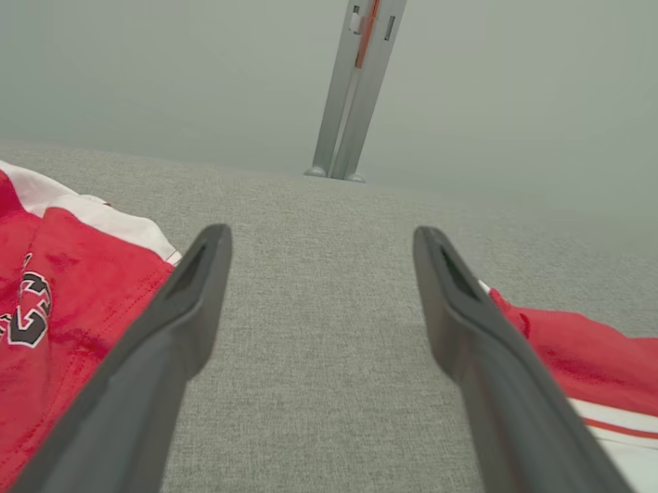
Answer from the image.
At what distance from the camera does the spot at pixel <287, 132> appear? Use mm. About 740 millimeters
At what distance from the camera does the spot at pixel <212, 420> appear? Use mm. About 211 millimeters
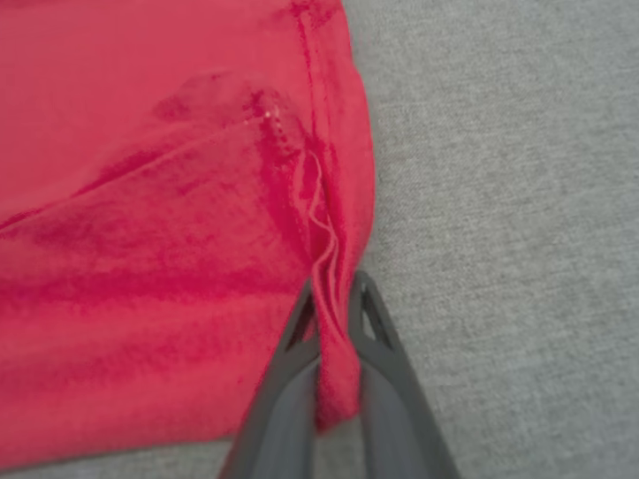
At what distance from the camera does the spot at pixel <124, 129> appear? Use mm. About 143 millimeters
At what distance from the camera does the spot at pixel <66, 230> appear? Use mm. About 115 millimeters
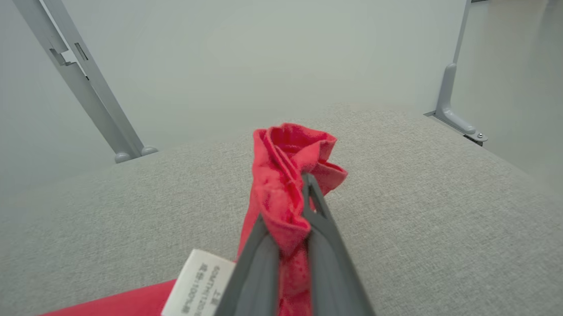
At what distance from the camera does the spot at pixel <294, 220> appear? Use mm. About 79 millimeters
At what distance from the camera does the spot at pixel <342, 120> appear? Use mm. About 370 millimeters
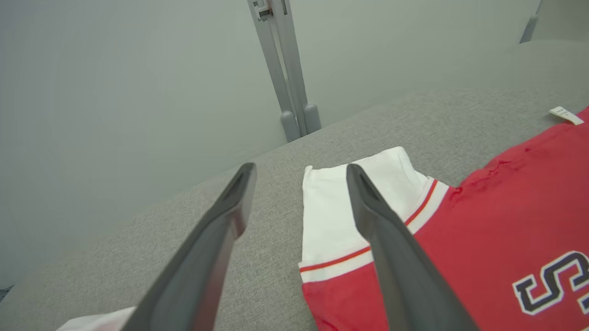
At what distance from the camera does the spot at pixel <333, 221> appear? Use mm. About 224 millimeters
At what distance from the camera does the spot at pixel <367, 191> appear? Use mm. About 88 millimeters
